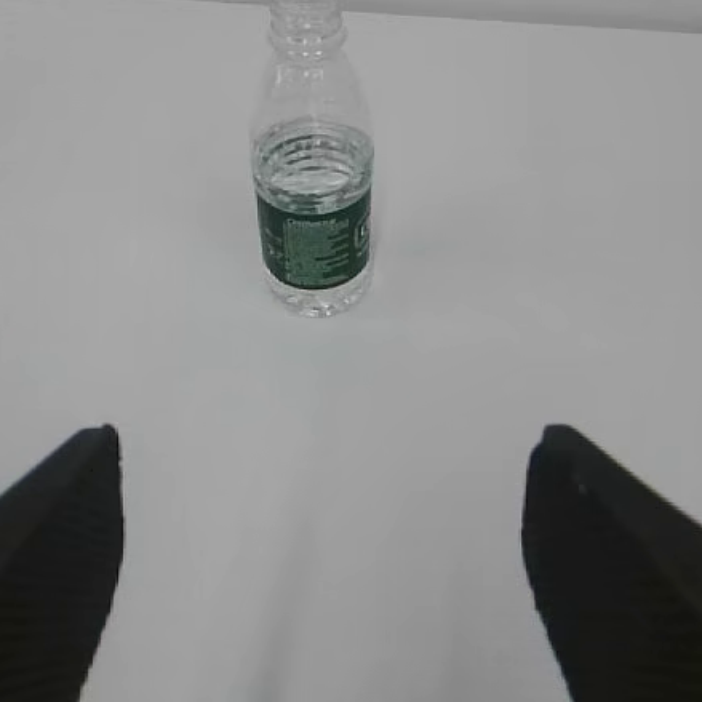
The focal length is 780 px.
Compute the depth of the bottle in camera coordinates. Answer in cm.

around 35 cm

